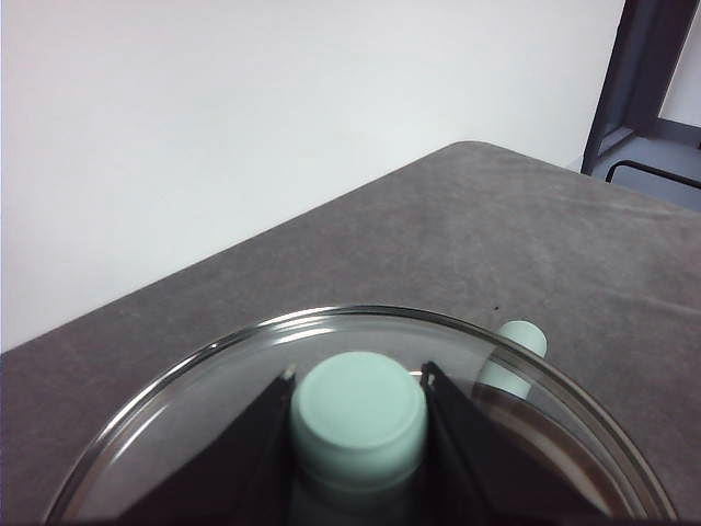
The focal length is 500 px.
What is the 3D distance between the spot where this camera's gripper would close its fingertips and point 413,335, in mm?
49

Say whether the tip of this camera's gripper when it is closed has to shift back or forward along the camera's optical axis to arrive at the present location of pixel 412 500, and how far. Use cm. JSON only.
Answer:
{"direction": "back", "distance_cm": 2.3}

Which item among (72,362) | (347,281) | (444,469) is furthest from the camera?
(347,281)

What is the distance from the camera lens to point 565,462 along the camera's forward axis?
14.0cm

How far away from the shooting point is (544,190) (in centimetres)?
74.7

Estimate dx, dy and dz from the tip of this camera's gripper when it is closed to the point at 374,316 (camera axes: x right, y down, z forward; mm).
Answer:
(4, -11, 53)

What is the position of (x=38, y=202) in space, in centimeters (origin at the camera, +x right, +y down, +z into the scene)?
(-28.1, -5.4, 43.9)

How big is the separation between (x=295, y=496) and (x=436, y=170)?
2.420ft

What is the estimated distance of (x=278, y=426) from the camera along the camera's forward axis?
9.3 cm

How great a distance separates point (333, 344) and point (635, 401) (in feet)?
1.225

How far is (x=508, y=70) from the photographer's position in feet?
3.000

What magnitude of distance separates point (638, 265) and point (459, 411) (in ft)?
1.934

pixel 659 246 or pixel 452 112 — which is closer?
pixel 659 246

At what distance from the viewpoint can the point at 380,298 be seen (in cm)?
53.9

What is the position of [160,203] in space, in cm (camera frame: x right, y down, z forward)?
(-20.8, -6.3, 52.4)

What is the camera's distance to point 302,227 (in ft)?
2.145

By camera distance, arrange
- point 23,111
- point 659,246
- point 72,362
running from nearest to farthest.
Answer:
point 23,111 < point 72,362 < point 659,246

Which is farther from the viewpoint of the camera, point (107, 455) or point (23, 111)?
point (23, 111)

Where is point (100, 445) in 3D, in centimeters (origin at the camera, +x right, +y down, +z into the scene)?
(-7.3, 5.2, 14.2)

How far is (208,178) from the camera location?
1.817ft

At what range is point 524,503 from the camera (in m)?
0.069

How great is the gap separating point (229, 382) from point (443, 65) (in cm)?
71.9

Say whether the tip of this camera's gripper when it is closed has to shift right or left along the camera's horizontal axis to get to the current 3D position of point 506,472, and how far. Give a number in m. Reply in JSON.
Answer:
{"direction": "right", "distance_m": 0.021}

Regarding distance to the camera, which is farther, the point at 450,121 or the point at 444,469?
the point at 450,121

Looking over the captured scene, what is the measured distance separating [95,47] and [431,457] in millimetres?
450

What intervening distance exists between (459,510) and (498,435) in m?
0.014

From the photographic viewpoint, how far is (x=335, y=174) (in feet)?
2.299
